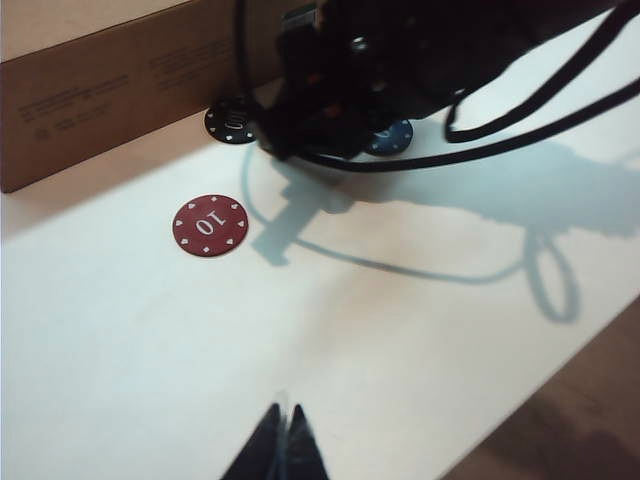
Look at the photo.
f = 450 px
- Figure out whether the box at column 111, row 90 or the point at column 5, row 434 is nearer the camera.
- The point at column 5, row 434
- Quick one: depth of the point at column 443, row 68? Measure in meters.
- 0.173 m
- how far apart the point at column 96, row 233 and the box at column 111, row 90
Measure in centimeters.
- 7.6 cm
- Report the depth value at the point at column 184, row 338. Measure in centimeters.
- 20.5 cm
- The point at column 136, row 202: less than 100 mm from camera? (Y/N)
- N
